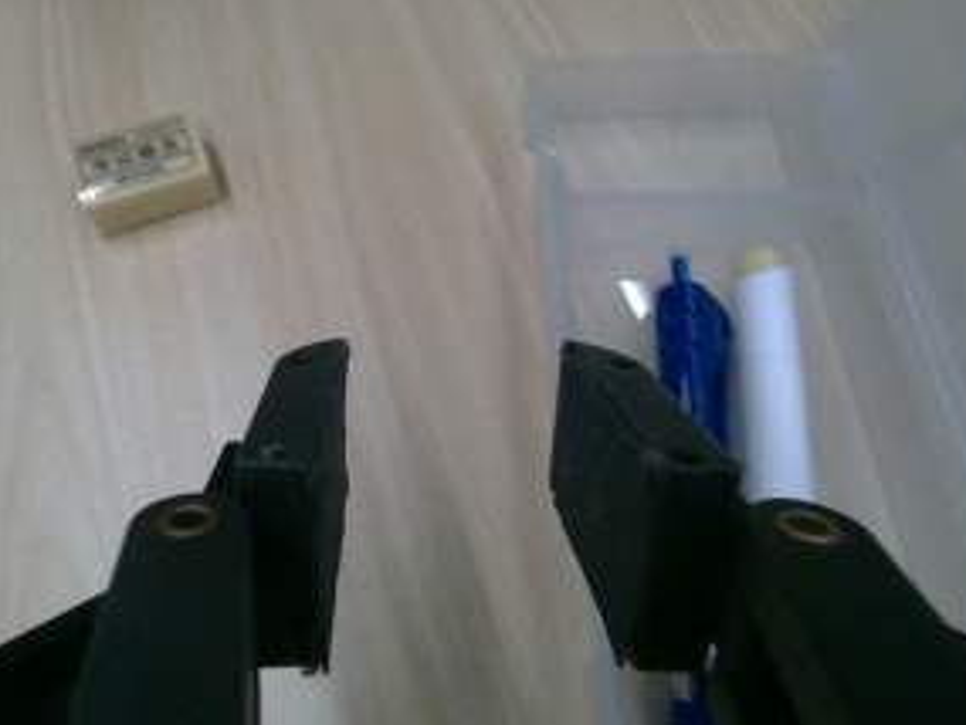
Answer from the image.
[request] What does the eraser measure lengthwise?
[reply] approx. 3.2 cm
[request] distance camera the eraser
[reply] approx. 18.0 cm
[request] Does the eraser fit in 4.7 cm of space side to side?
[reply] yes
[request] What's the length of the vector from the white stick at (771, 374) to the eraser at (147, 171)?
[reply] approx. 15.0 cm
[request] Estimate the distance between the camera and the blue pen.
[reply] approx. 16.0 cm
